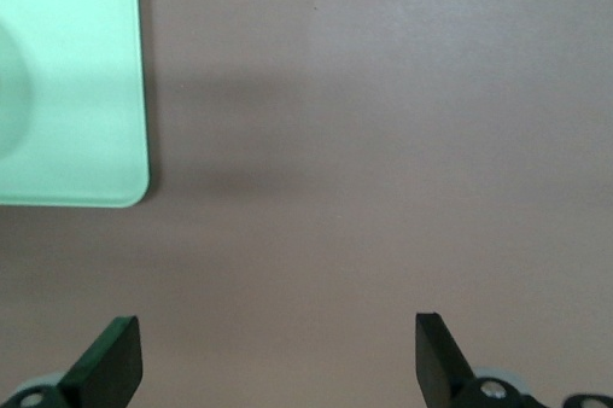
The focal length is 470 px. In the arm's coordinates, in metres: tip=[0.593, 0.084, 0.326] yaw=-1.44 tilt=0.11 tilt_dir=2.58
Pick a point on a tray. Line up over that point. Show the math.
Tray: pixel (53, 137)
Going straight down, the gripper lands at: (318, 145)
Gap right in the picture ~ -0.282 m
Gap up in the picture ~ 0.010 m
Picture right, in the arm's axes = (cos(yaw), sin(yaw)) = (cos(-1.44), sin(-1.44)) = (0.130, -0.991)
Picture up, in the arm's axes = (-sin(yaw), cos(yaw)) = (0.991, 0.130)
Move = gap right * picture right + gap up * picture up = -0.282 * (0.130, -0.991) + 0.010 * (0.991, 0.130) = (-0.027, 0.281) m
New position = tip + move = (0.593, 0.084) + (-0.027, 0.281) = (0.566, 0.365) m
Length of the move = sqrt((-0.027)**2 + 0.281**2) = 0.282 m
Lined up to begin with (within 0.02 m)? 0.282 >= 0.02, so no
